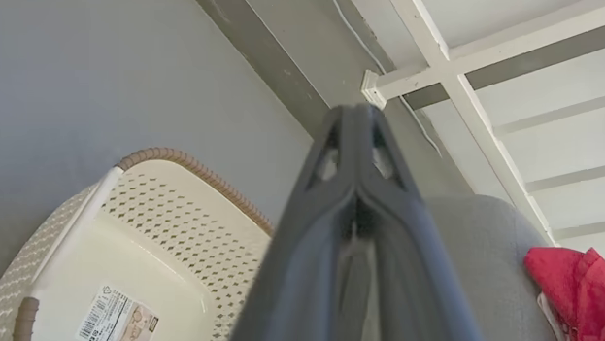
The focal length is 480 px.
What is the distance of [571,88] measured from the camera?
1.04 metres

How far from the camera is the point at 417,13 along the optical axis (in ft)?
2.57

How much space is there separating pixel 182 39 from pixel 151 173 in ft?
0.95

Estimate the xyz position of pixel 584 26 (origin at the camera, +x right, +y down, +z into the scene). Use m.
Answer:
(0.469, -0.236, 0.728)

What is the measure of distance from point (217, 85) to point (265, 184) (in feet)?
0.56

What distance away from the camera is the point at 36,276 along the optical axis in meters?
0.34

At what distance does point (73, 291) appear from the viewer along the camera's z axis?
0.50 m

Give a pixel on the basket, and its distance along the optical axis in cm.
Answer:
(9, 332), 33.6 cm

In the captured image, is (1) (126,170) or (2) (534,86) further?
(2) (534,86)

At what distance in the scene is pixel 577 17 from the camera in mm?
720

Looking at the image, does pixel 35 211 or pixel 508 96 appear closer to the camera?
pixel 35 211

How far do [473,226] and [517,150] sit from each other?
64.9cm

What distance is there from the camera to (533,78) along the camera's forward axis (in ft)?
3.44

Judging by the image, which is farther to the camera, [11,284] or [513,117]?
[513,117]

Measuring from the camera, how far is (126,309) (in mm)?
543

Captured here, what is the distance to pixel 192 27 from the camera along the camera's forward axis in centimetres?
70.8

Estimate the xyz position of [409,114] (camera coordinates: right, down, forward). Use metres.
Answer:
(0.253, -0.133, 1.101)

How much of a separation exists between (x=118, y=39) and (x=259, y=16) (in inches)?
8.54
